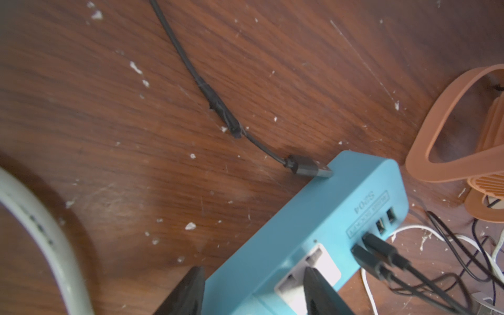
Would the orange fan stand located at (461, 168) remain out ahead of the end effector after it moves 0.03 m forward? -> Yes.
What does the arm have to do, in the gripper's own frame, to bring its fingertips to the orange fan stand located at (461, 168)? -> Right 0.145 m / up 0.030 m / forward 0.045 m.
